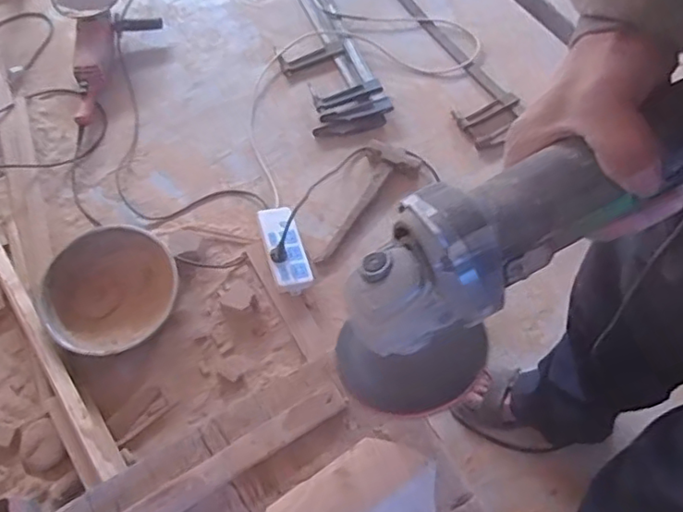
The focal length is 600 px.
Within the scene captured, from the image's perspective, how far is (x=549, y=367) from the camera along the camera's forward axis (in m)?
1.060

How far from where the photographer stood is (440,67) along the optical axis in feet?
5.030

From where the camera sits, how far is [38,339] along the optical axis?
3.766ft

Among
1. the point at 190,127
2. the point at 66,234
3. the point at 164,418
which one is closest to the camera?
the point at 164,418

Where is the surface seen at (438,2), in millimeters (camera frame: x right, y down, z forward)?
(266, -695, 1667)

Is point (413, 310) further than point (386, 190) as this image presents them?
No

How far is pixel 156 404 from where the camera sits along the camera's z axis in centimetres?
114.3

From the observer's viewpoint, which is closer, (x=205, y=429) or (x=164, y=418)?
(x=205, y=429)

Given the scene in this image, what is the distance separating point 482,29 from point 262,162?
69.1 cm

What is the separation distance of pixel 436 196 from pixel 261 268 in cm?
98.4

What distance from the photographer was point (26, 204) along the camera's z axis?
1.357m

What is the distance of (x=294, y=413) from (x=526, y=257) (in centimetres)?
22.1

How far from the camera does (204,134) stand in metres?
1.452

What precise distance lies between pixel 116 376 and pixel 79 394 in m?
0.074

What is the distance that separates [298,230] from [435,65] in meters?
0.588

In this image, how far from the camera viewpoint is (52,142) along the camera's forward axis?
1.441 metres

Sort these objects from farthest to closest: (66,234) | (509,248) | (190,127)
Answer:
(190,127)
(66,234)
(509,248)

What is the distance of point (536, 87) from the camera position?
147.8 cm

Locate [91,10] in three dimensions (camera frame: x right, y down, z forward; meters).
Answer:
(-0.620, -0.607, 1.473)

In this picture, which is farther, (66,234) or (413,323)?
(66,234)

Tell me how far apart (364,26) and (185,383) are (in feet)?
3.343

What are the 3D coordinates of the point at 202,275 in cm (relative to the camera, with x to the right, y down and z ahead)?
(-29.4, 4.2, 127.0)

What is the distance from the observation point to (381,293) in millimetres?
339
